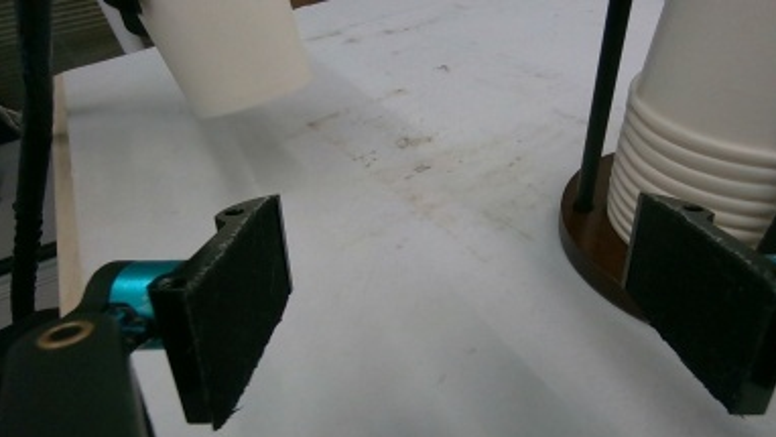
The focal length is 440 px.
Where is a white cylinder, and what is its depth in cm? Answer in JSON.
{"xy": [230, 45], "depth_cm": 17.9}
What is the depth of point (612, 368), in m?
0.136
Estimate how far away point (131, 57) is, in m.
0.457
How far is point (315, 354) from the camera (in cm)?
15.2
